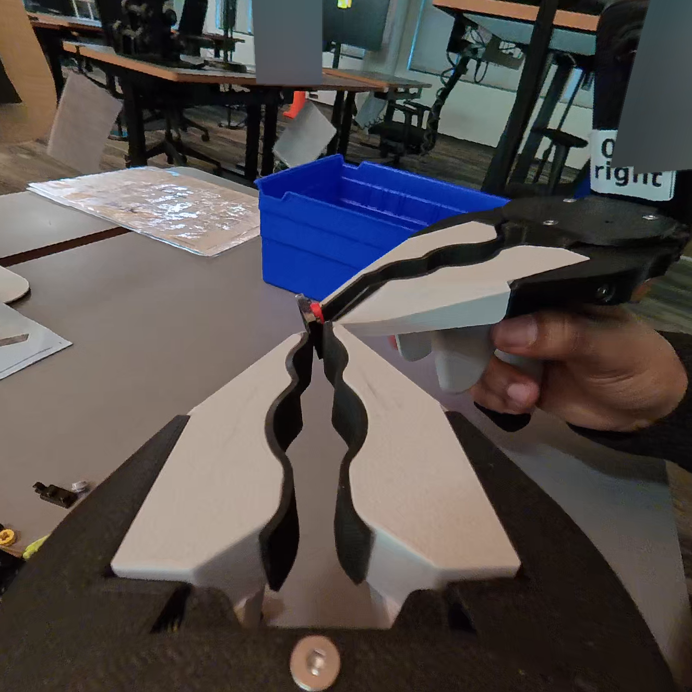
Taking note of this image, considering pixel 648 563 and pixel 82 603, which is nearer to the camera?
pixel 82 603

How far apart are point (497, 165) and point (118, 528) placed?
1.737m

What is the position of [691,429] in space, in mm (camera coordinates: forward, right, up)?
(255, 200, -50)

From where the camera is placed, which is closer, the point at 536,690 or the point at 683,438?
the point at 536,690

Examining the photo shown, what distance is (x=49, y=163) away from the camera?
2733 mm

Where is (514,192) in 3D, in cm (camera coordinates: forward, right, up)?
(231.1, 86.1, 78.4)

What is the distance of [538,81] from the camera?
1.428 m

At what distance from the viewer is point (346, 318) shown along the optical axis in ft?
0.507

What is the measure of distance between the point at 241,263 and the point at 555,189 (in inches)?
68.60

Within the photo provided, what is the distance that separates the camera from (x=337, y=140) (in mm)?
4206

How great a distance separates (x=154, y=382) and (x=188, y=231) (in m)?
0.291

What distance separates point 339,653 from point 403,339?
164 mm

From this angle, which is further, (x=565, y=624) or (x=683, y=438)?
(x=683, y=438)

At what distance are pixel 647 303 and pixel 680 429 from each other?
2.917 meters

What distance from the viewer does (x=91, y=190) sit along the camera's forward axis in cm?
57.7

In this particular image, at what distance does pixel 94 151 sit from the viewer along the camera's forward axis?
2.331 metres

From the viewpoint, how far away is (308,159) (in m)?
3.183

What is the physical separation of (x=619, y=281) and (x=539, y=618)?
14.1 cm

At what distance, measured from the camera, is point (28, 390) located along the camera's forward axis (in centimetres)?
26.9

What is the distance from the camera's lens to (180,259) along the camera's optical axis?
1.528 feet

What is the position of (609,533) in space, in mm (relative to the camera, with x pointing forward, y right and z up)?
(269, 166, -120)
